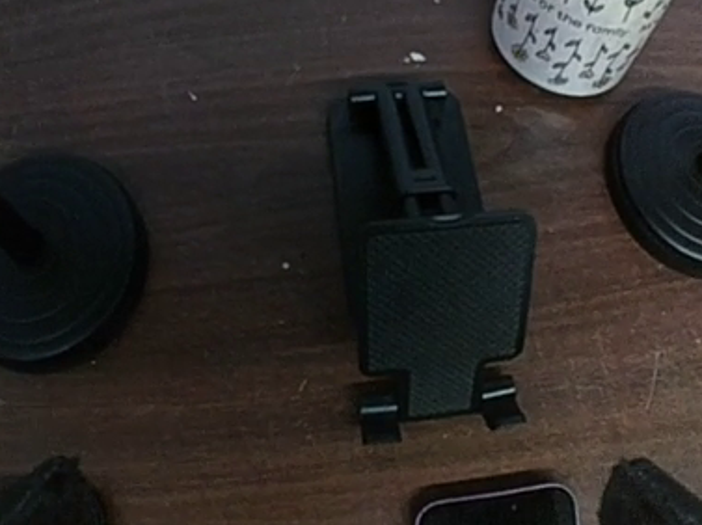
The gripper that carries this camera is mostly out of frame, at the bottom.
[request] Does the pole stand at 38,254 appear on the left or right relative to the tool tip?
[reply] left
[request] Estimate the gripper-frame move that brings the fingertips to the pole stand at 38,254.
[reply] left by 146mm, then down by 57mm, then forward by 168mm
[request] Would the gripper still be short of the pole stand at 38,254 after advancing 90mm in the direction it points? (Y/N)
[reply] Y
